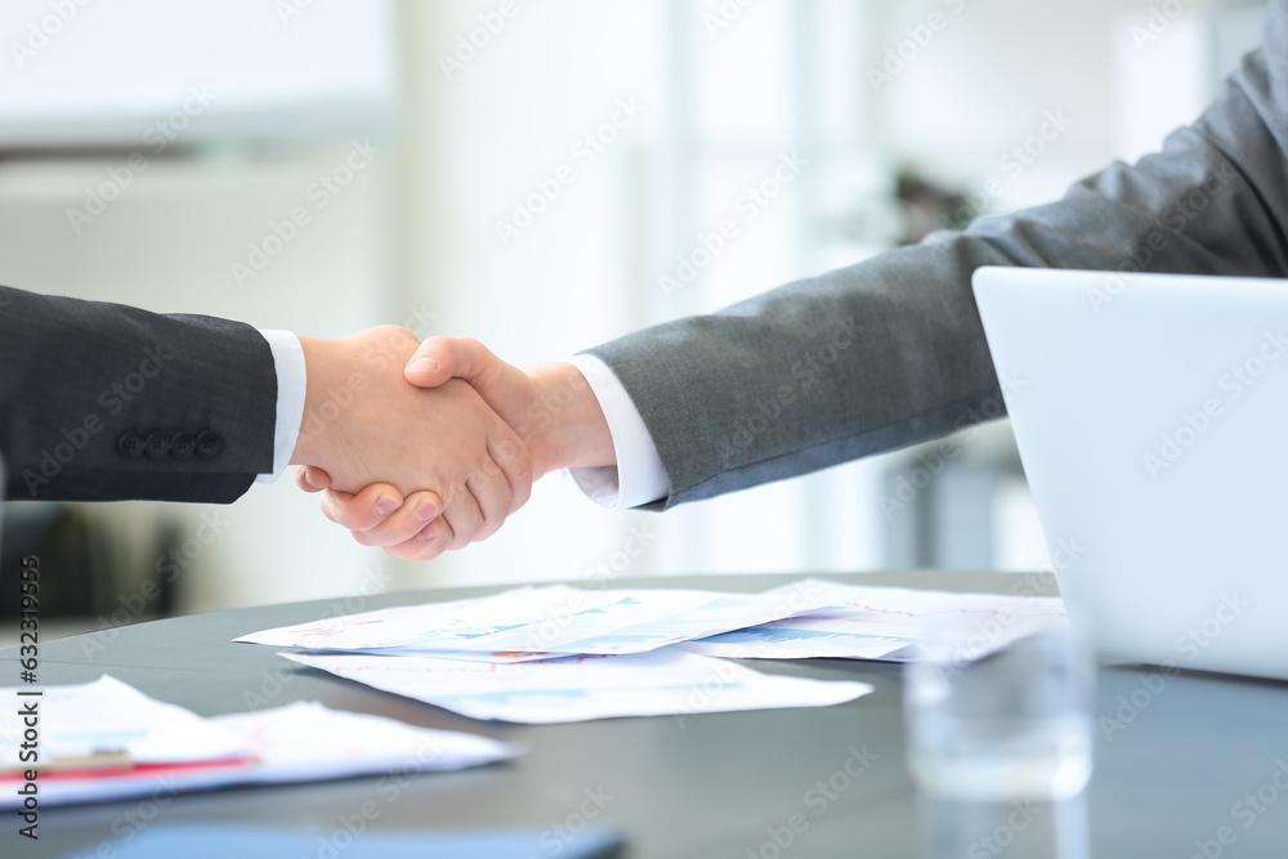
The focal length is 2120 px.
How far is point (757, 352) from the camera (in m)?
1.190
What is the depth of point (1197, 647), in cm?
91.8
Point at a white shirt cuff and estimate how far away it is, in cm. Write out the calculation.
Pixel: (626, 446)
Opposite edges: (598, 358), (635, 506)
Span in pixels = sqrt((635 - 598)**2 + (506 - 358)**2) = 153 px
Physical span ~ 8.6 cm
Depth = focal length * physical span / span in pixels = 2120 * 8.6 / 153 = 119.2 cm
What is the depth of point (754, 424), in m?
1.178
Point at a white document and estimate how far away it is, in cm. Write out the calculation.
Pixel: (555, 621)
Opposite edges: (246, 636), (828, 600)
Span in pixels = sqrt((828 - 246)**2 + (636 - 600)**2) = 583 px
Physical span ~ 28.5 cm
Depth = focal length * physical span / span in pixels = 2120 * 28.5 / 583 = 103.6 cm
